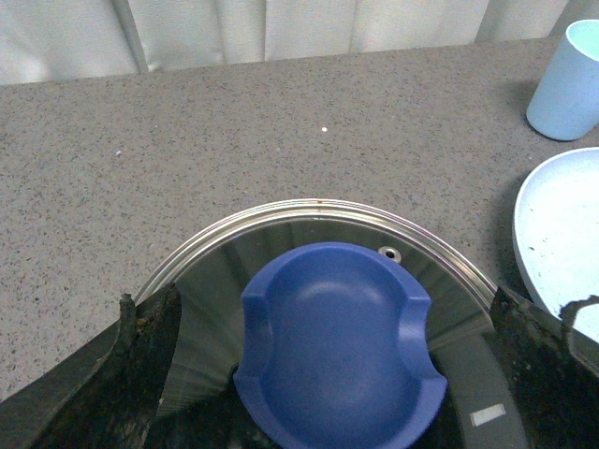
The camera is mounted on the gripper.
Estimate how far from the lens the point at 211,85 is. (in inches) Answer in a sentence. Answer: Its depth is about 15 inches.
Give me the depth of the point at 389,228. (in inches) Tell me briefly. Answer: Looks like 7 inches.
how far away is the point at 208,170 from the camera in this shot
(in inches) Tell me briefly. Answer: Approximately 12 inches.
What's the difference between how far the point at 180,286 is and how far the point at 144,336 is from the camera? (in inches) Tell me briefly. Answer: 3 inches.
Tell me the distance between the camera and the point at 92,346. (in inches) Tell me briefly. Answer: Depth: 3 inches.
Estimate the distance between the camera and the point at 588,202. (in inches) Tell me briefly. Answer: Depth: 12 inches.
